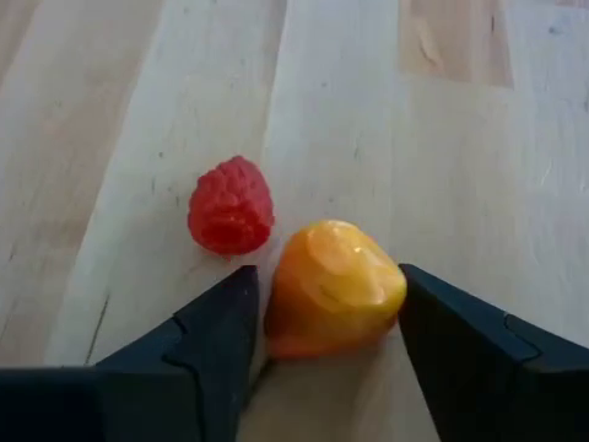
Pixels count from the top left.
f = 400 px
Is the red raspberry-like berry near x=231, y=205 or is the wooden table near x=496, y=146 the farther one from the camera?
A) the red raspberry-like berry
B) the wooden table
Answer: B
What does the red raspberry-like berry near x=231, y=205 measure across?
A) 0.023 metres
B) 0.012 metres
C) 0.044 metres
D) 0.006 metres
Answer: A
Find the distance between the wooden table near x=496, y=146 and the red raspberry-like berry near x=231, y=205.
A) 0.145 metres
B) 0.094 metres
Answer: B
